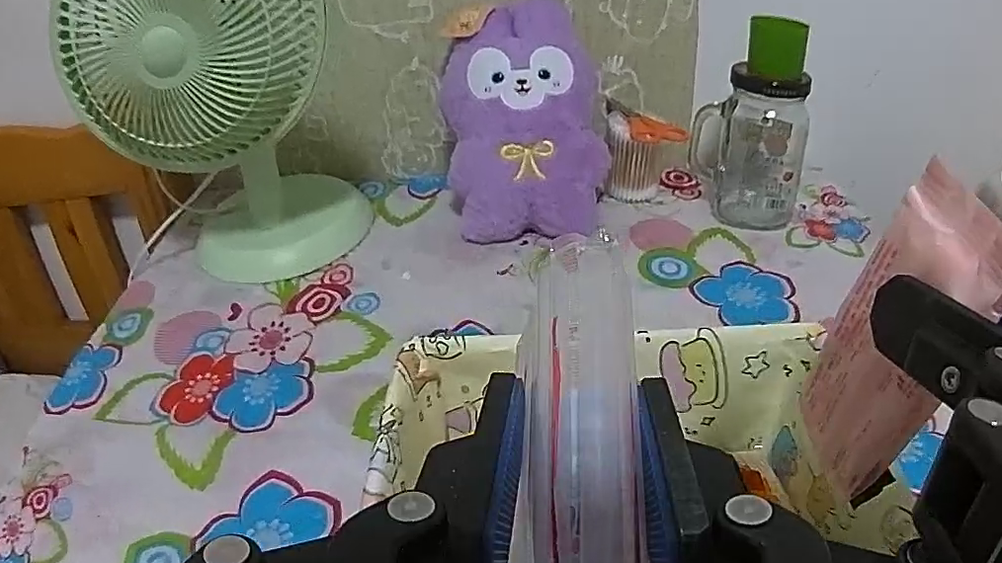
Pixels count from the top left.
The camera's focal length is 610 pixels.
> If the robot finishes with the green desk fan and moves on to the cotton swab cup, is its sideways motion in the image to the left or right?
right
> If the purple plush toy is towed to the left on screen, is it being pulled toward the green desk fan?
yes
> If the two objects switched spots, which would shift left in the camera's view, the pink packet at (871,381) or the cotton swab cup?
the pink packet
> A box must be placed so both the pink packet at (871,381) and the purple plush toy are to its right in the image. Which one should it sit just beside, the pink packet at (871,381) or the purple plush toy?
the purple plush toy
